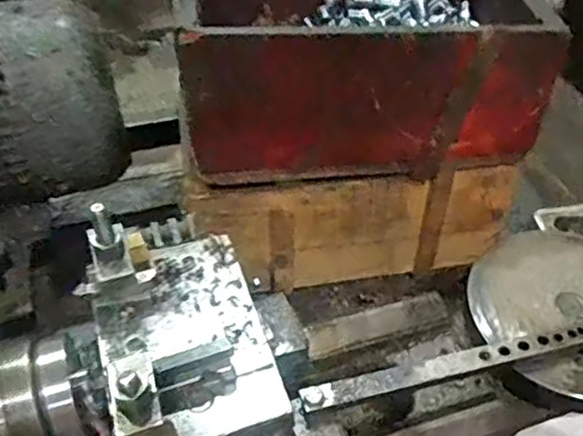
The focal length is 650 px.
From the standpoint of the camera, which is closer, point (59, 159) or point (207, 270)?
point (207, 270)

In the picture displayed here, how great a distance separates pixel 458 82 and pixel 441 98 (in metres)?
0.021

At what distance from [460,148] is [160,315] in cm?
33.7

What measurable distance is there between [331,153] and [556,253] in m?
0.241

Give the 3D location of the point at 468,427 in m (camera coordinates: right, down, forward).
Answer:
(0.141, 0.168, 0.501)

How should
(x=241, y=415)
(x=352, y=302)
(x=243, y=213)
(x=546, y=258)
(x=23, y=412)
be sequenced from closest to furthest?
(x=23, y=412), (x=241, y=415), (x=546, y=258), (x=243, y=213), (x=352, y=302)

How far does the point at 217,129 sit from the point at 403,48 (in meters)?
0.181

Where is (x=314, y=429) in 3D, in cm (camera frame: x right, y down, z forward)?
(1.8, 15.8, 47.9)

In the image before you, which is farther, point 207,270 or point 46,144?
point 46,144

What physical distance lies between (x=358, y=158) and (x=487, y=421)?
278 mm

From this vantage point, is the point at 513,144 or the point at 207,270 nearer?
the point at 207,270

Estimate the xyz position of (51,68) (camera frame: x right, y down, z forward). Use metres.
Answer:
(-0.217, -0.136, 0.628)

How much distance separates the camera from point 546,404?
1.696ft

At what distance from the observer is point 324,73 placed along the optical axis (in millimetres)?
574

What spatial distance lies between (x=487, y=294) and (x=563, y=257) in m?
0.098

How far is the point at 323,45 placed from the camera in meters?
0.557

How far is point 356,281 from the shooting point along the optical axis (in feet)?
2.543

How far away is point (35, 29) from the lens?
0.628 meters

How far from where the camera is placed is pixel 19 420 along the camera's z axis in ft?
1.267

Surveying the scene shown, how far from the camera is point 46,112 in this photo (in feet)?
2.064

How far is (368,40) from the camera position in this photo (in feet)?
1.834

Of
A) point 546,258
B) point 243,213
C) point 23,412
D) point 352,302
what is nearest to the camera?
point 23,412

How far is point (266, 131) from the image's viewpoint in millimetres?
602
